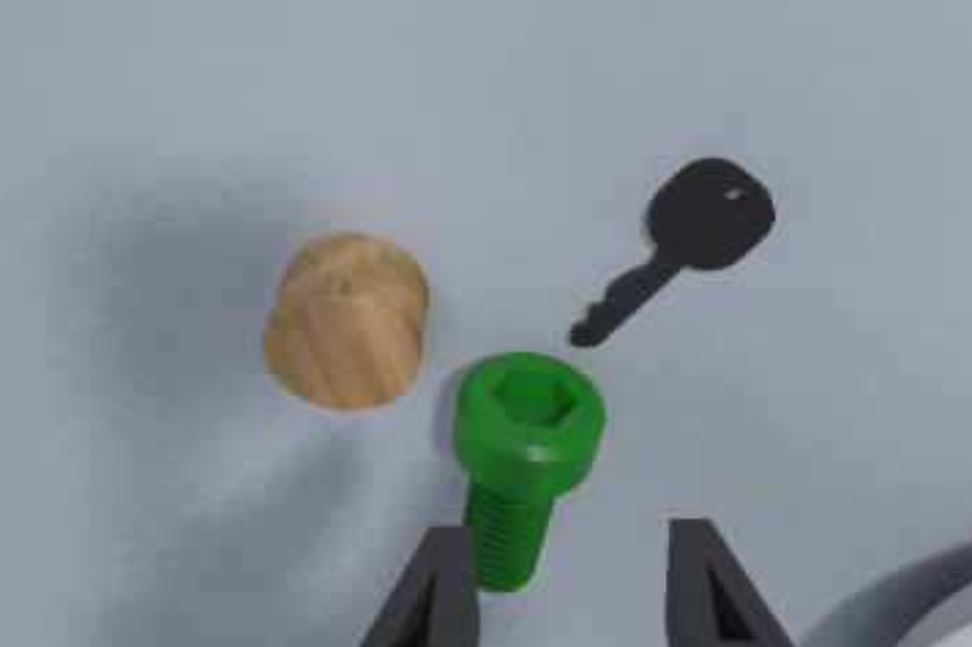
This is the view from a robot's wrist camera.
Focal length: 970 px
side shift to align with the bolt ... 0.009 m to the left
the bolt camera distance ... 0.188 m
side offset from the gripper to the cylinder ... 0.040 m to the left
